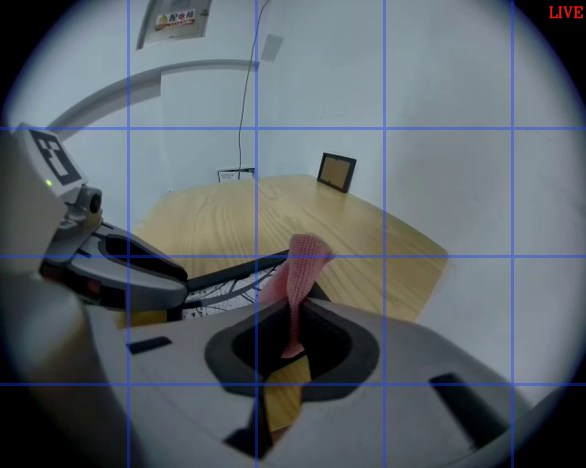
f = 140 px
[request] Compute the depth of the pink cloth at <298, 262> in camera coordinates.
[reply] About 0.103 m
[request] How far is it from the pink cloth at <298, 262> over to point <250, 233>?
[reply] About 0.141 m
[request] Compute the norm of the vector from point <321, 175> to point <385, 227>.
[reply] About 0.319 m
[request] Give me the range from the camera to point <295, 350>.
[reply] About 0.090 m
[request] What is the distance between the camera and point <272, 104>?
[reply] About 0.680 m
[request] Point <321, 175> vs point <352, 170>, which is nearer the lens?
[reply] Point <352, 170>
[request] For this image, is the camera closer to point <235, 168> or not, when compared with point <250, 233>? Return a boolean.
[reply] False
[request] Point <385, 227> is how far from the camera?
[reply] About 0.268 m
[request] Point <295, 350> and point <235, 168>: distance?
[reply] About 1.124 m
